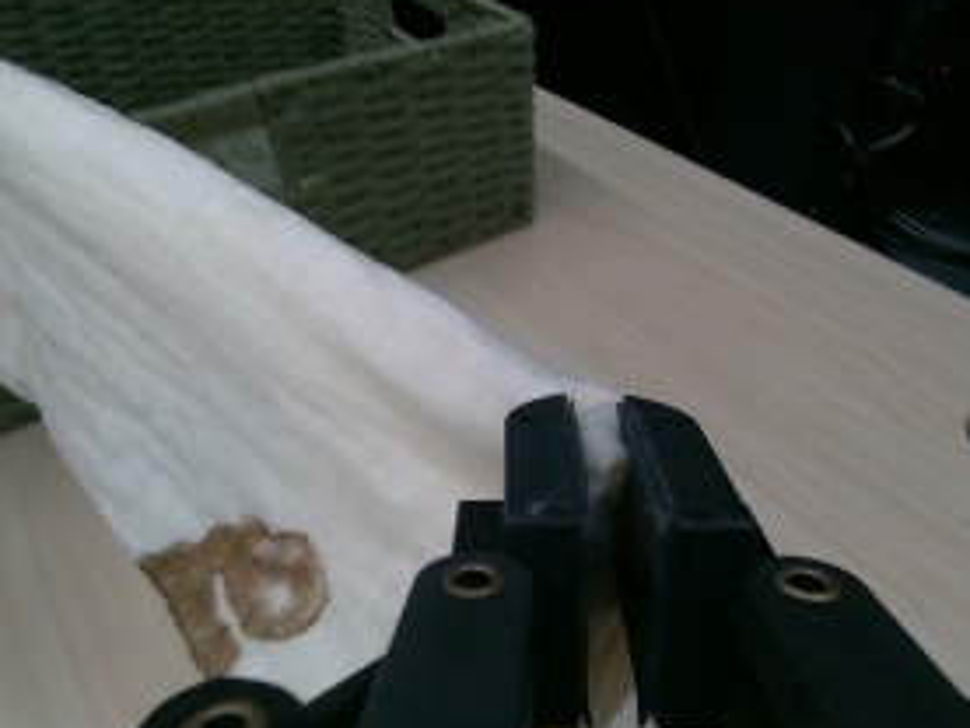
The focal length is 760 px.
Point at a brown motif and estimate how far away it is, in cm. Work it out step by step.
Position in the image: (239, 589)
Opposite edges: (214, 529), (271, 642)
Span in pixels = sqrt((271 - 214)**2 + (642 - 529)**2) = 127 px
Physical span ~ 2.3 cm
Distance = focal length * physical span / span in pixels = 760 * 2.3 / 127 = 13.8 cm
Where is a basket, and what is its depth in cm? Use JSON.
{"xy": [355, 124], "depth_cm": 37.1}
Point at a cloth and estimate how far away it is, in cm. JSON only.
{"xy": [159, 351], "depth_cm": 13.8}
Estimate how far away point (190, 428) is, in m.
0.139
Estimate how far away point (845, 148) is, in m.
1.434
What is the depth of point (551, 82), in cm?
155.5
